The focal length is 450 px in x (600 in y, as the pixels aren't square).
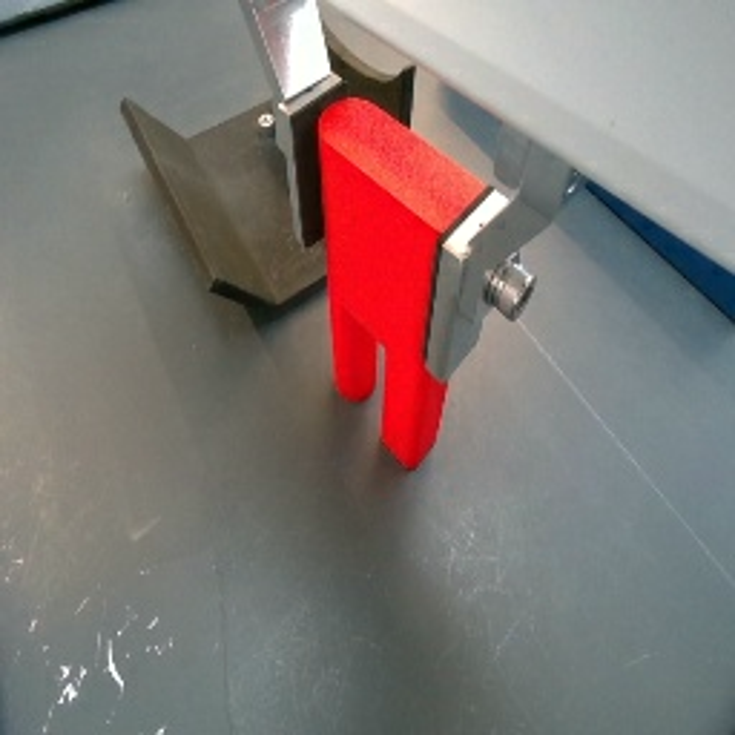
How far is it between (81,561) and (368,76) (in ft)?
0.65

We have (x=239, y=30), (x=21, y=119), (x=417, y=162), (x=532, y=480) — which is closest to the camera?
(x=417, y=162)

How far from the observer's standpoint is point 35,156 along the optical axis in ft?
0.91

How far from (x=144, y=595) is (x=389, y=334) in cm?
12.0

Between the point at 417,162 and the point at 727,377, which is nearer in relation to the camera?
the point at 417,162

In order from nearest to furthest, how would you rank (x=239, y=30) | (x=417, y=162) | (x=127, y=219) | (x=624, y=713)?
(x=417, y=162), (x=624, y=713), (x=127, y=219), (x=239, y=30)

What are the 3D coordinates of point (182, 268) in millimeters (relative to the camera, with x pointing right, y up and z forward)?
(-95, 40, 240)

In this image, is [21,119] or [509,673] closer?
[509,673]

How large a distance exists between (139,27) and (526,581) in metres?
0.39

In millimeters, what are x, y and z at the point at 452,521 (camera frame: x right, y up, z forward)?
(38, -48, 184)

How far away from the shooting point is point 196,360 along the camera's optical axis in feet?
0.71

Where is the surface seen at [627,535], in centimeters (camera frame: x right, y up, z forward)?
(11.0, -5.2, 18.3)

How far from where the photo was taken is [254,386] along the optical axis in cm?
21.0

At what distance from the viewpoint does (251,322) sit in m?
0.23

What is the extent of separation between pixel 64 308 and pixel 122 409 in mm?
61

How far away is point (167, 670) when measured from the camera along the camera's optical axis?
160 mm

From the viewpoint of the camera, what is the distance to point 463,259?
106 millimetres

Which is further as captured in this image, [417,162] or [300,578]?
[300,578]

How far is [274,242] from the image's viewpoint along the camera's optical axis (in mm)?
239

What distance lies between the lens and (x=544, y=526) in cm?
18.4

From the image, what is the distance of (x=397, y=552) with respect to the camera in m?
0.18

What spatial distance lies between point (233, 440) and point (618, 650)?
165mm

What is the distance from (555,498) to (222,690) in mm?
142
